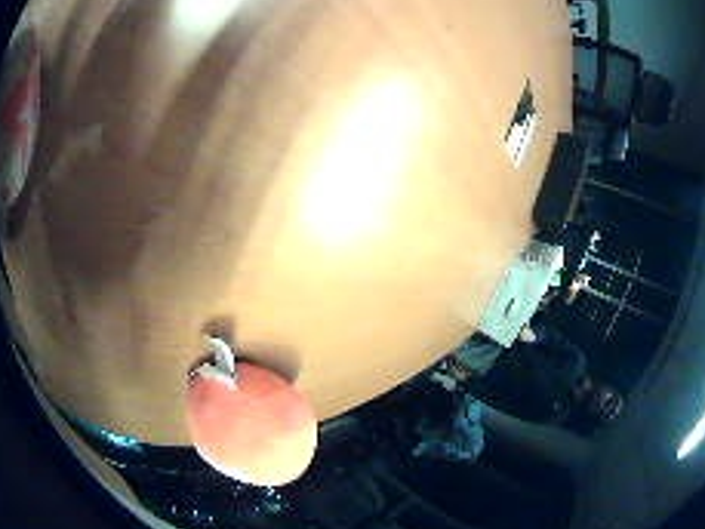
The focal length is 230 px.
### Please compare the spot at x=352, y=146 and the spot at x=531, y=112 and say which is nearer to the camera. Answer in a sentence.
Of the two, the spot at x=352, y=146 and the spot at x=531, y=112, the one nearest the camera is the spot at x=352, y=146.

### Please compare the spot at x=521, y=10 and the spot at x=407, y=395 and say which is nearer to the camera. Answer in a sentence.
Of the two, the spot at x=521, y=10 and the spot at x=407, y=395, the one nearest the camera is the spot at x=521, y=10.

### Please compare the spot at x=531, y=290 and the spot at x=278, y=219 and say which is nearer to the camera. Answer in a sentence.
Of the two, the spot at x=531, y=290 and the spot at x=278, y=219, the one nearest the camera is the spot at x=278, y=219.

### Tell me the distance from the viewpoint to the spot at x=315, y=44. Answer in a sentence.
Relative to the camera, the spot at x=315, y=44 sits at a depth of 10.5 cm.

### Report the point-to-point distance between the spot at x=352, y=146 and the spot at x=278, y=219. Answer in a sentence.
The real-world distance between the spot at x=352, y=146 and the spot at x=278, y=219 is approximately 8.2 cm.

